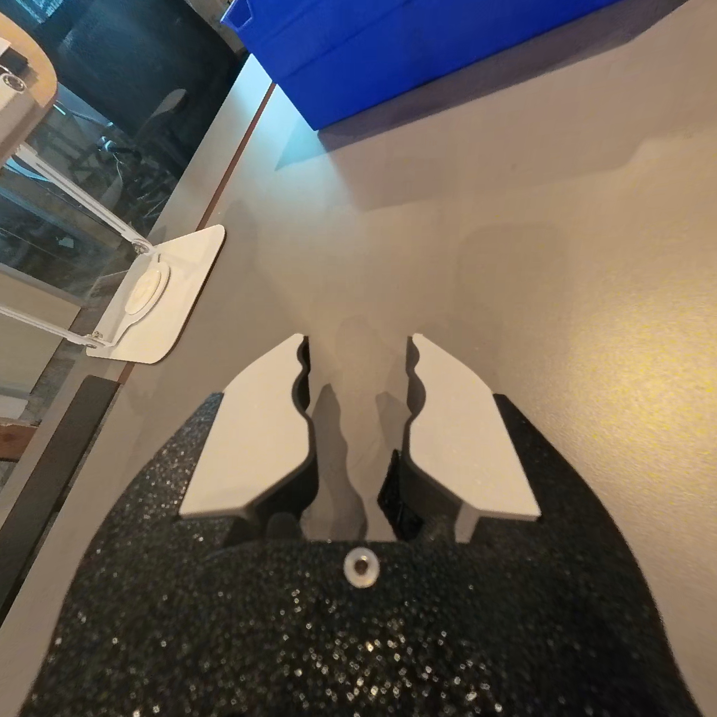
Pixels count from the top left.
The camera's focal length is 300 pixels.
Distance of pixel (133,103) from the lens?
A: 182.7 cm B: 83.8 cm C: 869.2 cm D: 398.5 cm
B
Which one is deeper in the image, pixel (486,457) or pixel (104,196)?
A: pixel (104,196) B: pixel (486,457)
A
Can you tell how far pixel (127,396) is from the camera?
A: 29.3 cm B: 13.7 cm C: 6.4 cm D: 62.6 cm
A
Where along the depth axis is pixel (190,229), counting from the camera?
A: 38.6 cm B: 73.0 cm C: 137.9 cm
A
